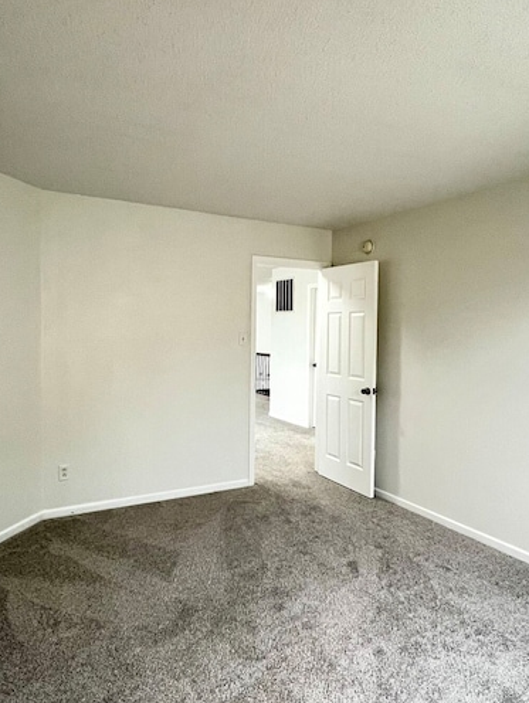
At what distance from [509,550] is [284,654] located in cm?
183

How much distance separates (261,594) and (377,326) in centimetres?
243

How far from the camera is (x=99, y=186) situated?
341 centimetres

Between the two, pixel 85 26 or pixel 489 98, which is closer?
pixel 85 26

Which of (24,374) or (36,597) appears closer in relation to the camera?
(36,597)

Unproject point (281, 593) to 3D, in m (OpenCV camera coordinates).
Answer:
(0.09, 1.34, 2.72)

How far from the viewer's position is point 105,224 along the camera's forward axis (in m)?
3.78

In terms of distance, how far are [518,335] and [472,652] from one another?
6.20 feet

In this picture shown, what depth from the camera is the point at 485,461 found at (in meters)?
3.40

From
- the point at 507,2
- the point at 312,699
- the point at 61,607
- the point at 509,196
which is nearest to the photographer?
the point at 507,2

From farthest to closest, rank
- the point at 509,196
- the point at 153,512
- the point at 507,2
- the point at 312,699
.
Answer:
the point at 153,512, the point at 509,196, the point at 312,699, the point at 507,2

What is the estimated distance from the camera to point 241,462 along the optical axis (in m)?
4.51

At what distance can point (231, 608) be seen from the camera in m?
2.57

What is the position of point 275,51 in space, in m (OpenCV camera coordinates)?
(0.04, -1.08, 1.72)

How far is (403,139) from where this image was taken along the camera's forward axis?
2504 mm

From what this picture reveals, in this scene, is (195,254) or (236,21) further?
(195,254)

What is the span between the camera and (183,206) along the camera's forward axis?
3949 millimetres

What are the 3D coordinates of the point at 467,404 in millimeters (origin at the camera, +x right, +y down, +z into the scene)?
(1471, 379, 3526)

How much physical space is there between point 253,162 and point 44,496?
2.85 metres

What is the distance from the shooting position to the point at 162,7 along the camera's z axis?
1.48 metres

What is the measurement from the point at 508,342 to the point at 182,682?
272cm

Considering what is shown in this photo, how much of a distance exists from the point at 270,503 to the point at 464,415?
1.72 meters

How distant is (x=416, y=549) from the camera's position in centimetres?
328
